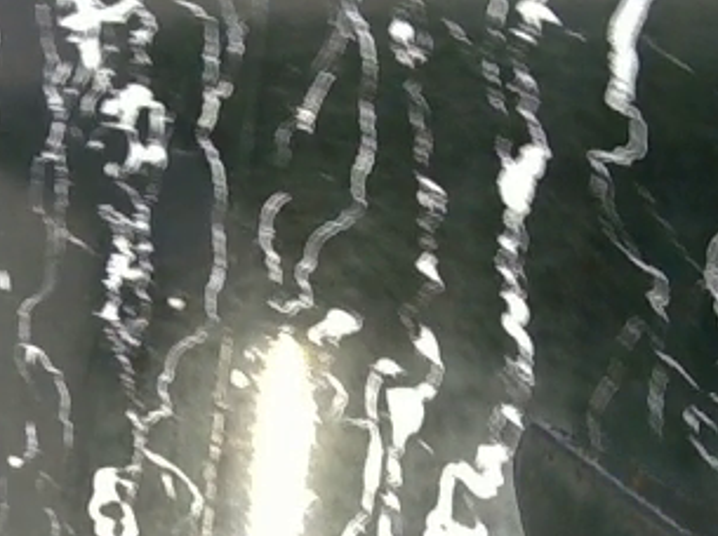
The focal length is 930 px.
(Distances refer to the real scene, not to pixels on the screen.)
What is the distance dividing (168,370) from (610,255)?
208mm

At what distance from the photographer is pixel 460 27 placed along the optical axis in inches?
16.12

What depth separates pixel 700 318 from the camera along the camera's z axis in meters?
0.38

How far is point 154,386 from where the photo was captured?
0.44 meters

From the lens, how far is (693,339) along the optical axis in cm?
37.7

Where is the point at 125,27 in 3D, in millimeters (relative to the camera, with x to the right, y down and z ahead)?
(-116, -119, 456)

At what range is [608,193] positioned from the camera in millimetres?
389

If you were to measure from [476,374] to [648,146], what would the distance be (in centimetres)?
11.5

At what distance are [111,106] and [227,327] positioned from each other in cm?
12.7

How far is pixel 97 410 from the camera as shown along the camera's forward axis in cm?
45.0

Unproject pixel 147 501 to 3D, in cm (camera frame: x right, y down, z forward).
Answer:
(-10.4, 11.5, 44.0)

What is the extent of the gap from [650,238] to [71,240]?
0.893 ft

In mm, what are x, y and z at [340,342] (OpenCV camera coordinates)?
(-9, 34, 417)

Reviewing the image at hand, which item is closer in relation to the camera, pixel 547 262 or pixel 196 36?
pixel 547 262

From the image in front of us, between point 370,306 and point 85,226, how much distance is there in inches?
6.05

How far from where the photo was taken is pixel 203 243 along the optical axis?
43.8 cm

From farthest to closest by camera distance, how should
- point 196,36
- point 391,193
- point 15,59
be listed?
point 15,59
point 196,36
point 391,193

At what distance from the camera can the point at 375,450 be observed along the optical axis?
1.345 ft

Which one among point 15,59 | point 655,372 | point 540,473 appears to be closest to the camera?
point 540,473

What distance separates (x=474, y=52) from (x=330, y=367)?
0.494 ft

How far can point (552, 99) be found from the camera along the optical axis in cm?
39.7

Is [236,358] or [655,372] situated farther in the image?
[236,358]
